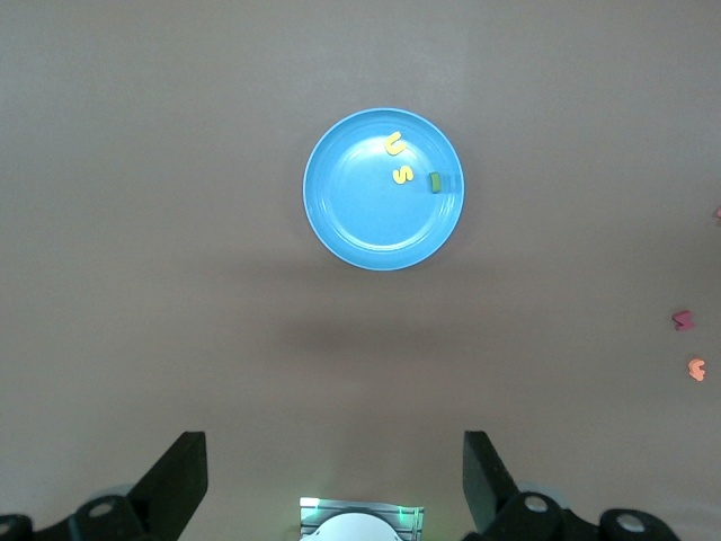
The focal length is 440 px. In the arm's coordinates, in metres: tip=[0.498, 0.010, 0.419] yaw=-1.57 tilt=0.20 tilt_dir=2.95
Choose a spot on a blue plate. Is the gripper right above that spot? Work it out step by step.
Blue plate: at (381, 224)
Going straight down, the gripper lands at: (368, 232)
Gap right in the picture ~ 0.017 m
Gap up in the picture ~ 0.009 m
Picture right, in the arm's axes = (cos(yaw), sin(yaw)) = (cos(-1.57), sin(-1.57)) = (0.001, -1.000)
Picture up, in the arm's axes = (-sin(yaw), cos(yaw)) = (1.000, 0.001)
Move = gap right * picture right + gap up * picture up = 0.017 * (0.001, -1.000) + 0.009 * (1.000, 0.001) = (0.009, -0.017) m
Target = tip + move = (0.498, 0.010) + (0.009, -0.017) = (0.507, -0.007) m
Distance to move = sqrt(0.009**2 + (-0.017)**2) = 0.019 m
Lined up (within 0.02 m)? 0.019 < 0.02, so yes
